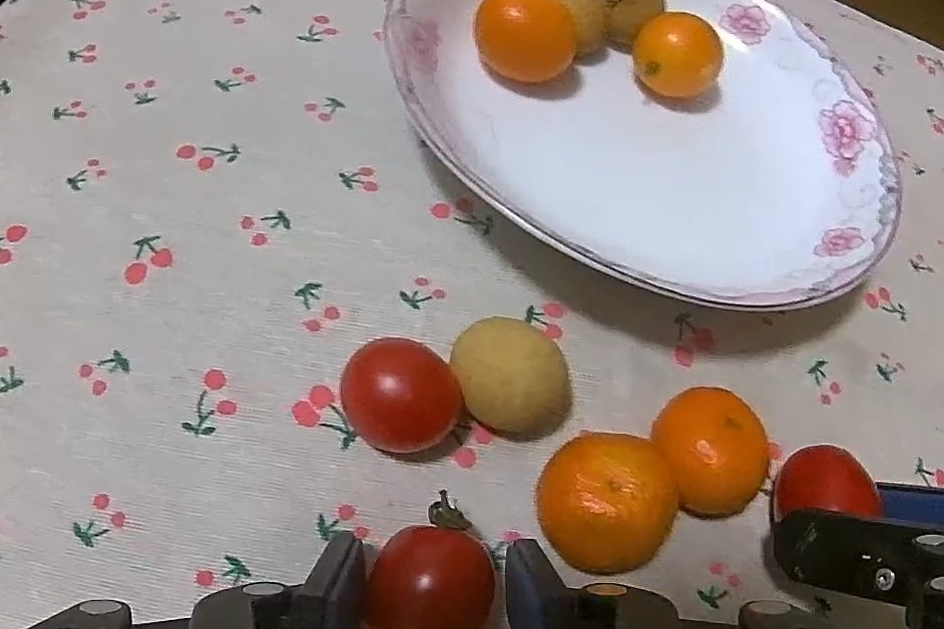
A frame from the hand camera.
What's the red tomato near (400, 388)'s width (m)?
Roughly 0.030 m
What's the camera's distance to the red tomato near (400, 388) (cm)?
Roughly 17.4 cm
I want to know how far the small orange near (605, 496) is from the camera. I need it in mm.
Roughly 168 mm
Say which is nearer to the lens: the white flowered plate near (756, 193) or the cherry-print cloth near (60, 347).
The cherry-print cloth
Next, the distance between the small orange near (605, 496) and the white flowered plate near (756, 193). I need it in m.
Roughly 0.142 m
